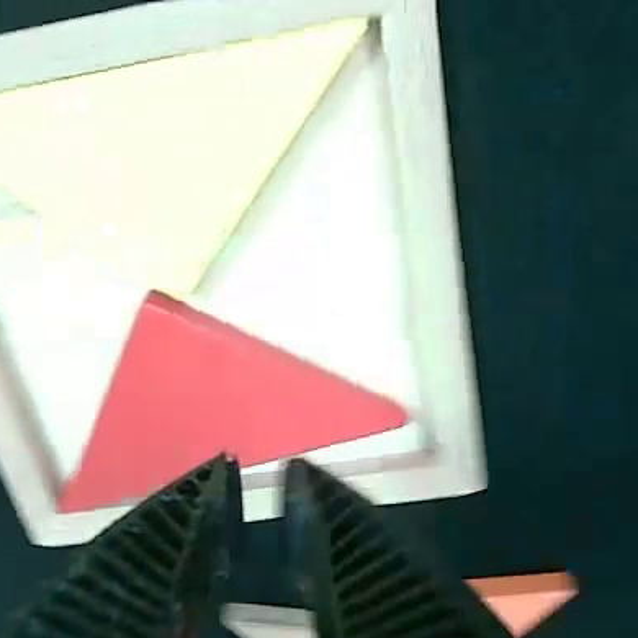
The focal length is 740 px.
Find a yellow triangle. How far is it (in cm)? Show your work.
Position in the image: (152, 154)
Endpoints: (130, 66), (177, 293)
Span in pixels = sqrt((177 - 130)^2 + (293 - 66)^2) = 232 px
Real span: about 4.8 cm
Depth = focal length * real span / span in pixels = 740 * 4.8 / 232 = 15.3 cm
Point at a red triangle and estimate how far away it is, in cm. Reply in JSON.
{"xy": [200, 388], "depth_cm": 18.2}
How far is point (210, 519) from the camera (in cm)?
11.6
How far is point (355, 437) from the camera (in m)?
0.187
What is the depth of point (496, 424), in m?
0.185
